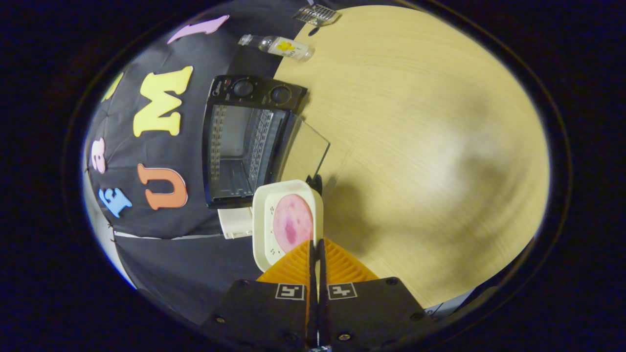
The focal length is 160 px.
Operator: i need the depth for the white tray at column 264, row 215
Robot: around 0.237 meters
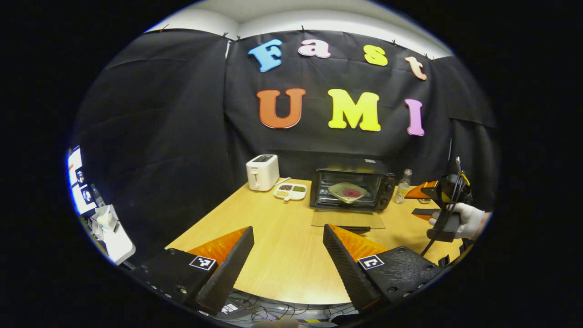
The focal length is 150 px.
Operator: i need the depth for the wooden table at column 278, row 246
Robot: around 0.384 meters
